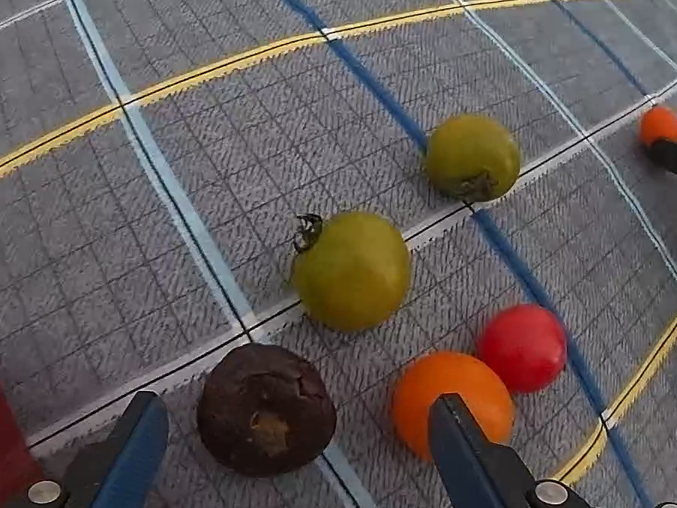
If this shot were printed on clear film and looked at from the front, would the red tomato at x=520, y=344 appear on the right or left of the dark brown wrinkled fruit at x=266, y=411? Answer in JSON. -> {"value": "right"}
To push the red tomato at x=520, y=344 away from the dark brown wrinkled fruit at x=266, y=411, which side of the red tomato at x=520, y=344 does my hand go on, right or left, from the camera's view? Answer in JSON. -> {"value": "left"}
